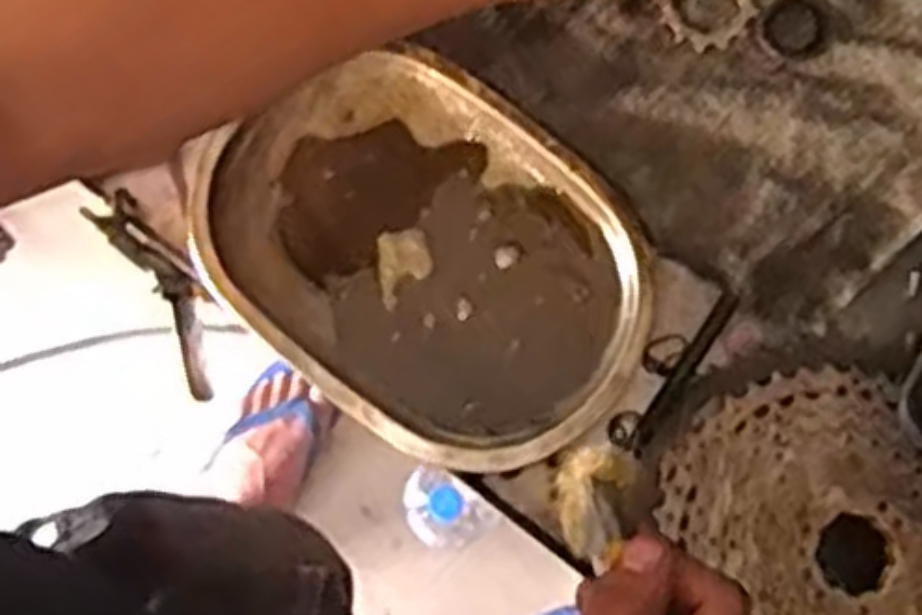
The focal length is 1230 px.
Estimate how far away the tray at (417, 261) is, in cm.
58.1
